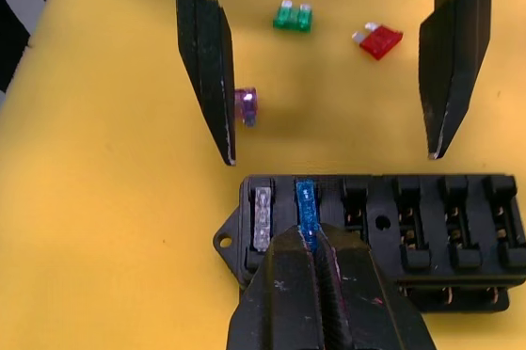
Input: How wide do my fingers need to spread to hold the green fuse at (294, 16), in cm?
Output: 1.7cm
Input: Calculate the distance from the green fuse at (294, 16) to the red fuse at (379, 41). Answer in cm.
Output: 4.2cm
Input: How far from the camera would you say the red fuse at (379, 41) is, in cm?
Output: 17.1cm
